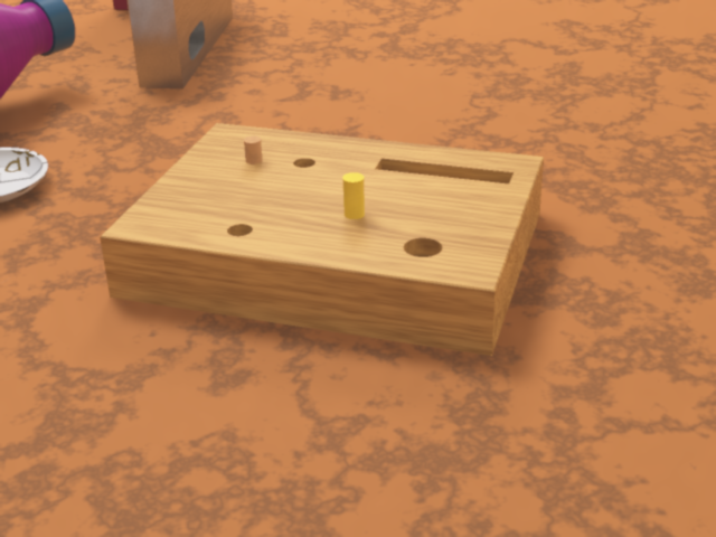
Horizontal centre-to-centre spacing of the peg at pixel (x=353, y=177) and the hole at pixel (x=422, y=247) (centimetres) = 3.4
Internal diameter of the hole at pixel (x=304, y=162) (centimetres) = 0.9
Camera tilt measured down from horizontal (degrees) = 31
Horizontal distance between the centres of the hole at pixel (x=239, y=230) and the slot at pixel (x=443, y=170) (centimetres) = 8.7
